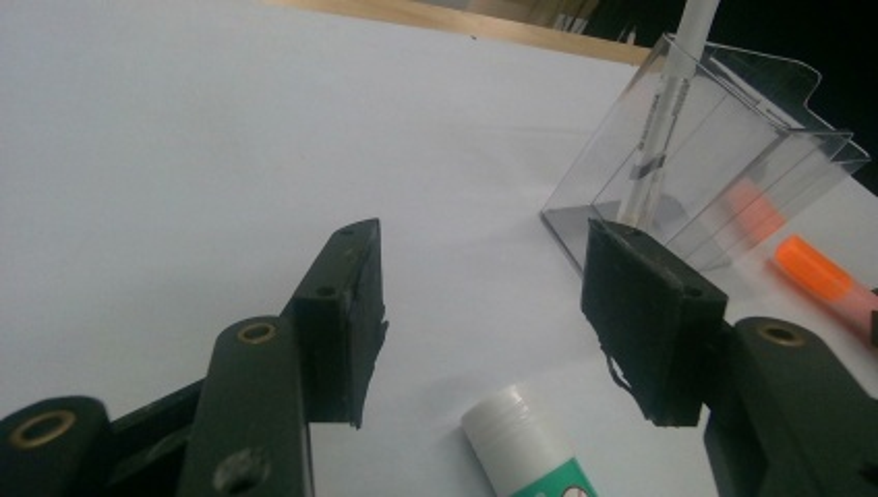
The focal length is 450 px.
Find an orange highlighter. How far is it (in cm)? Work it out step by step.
Pixel: (808, 268)
Edge pixels: (822, 301), (846, 273)
Size in the image = √((846 − 822)² + (301 − 273)²) = 37 px
Actual size ≈ 2.3 cm
Distance from the camera = focal length × actual size / size in the image = 450 × 2.3 / 37 = 28.0 cm
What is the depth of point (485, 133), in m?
0.281
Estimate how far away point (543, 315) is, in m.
0.196
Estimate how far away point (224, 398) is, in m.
0.056
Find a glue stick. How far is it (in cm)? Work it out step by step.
Pixel: (516, 437)
Edge pixels: (486, 475), (564, 435)
Size in the image = √((564 − 486)² + (475 − 435)²) = 88 px
Actual size ≈ 2.6 cm
Distance from the camera = focal length × actual size / size in the image = 450 × 2.6 / 88 = 13.3 cm
